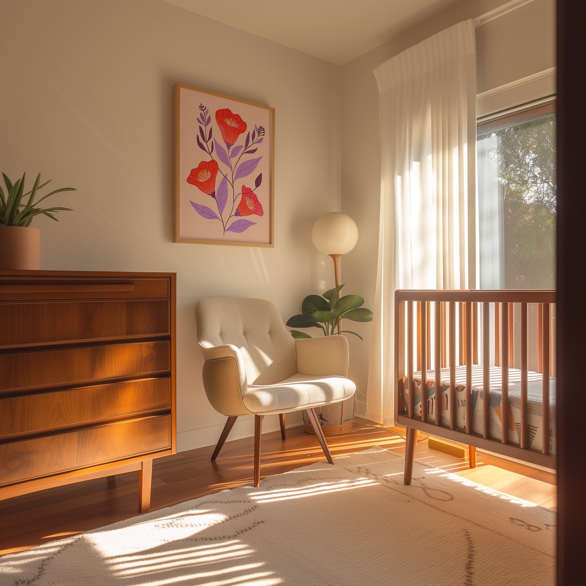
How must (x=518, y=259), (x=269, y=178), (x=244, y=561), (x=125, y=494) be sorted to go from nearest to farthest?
(x=244, y=561) < (x=125, y=494) < (x=518, y=259) < (x=269, y=178)

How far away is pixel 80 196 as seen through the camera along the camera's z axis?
2.29m

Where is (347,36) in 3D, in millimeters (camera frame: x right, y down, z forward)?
(362, -1693, 3008)

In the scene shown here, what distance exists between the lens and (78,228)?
7.47 ft

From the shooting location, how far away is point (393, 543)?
1579 millimetres

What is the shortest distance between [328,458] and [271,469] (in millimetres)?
298

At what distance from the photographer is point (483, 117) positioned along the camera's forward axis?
8.43 feet

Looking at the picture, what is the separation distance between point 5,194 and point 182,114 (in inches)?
40.0

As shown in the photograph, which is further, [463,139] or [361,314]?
[361,314]

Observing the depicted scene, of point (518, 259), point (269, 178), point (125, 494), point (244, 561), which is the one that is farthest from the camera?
point (269, 178)

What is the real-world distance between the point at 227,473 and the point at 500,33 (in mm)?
2675

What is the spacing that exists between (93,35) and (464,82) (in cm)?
198

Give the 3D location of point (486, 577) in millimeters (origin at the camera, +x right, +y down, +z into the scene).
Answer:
(587, 864, 1382)

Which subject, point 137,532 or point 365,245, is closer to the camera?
point 137,532

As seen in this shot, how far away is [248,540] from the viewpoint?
5.27 feet

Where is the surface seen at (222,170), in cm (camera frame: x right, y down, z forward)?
(-42, -74, 276)

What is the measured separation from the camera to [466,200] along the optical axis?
2.50m

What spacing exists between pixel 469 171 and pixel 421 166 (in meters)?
0.34

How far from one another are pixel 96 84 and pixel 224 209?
0.93 m

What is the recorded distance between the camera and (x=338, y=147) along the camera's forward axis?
11.2 feet

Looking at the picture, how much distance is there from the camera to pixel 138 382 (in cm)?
184

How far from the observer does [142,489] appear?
184cm

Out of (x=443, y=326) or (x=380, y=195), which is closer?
(x=443, y=326)
